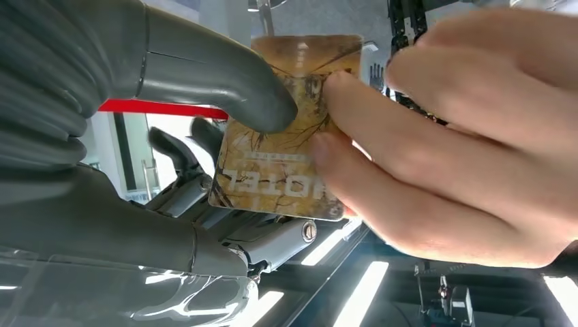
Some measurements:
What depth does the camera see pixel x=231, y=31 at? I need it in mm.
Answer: 1356 millimeters
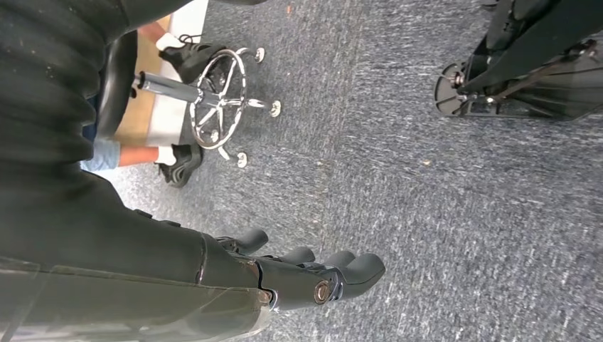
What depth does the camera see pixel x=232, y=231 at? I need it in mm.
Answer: 1183 millimeters
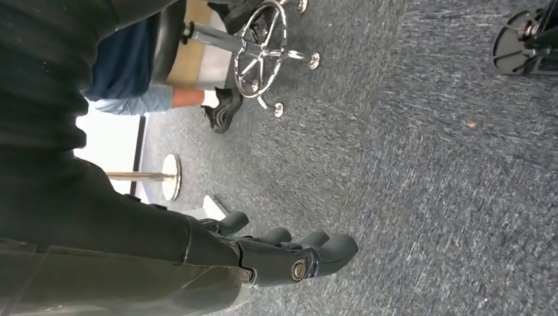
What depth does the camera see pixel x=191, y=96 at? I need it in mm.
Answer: 1383 millimeters
